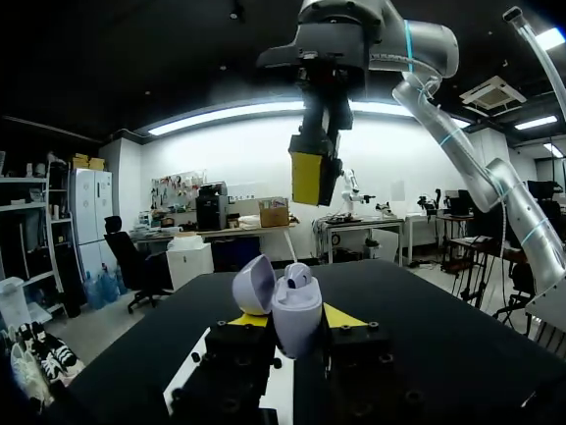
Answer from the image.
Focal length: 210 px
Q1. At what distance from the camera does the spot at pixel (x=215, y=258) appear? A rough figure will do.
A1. 9 feet

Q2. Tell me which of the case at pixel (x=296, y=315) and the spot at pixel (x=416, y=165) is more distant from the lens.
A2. the spot at pixel (x=416, y=165)

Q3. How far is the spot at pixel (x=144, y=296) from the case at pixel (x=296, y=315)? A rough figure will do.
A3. 9 feet

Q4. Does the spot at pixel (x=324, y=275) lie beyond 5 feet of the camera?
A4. no

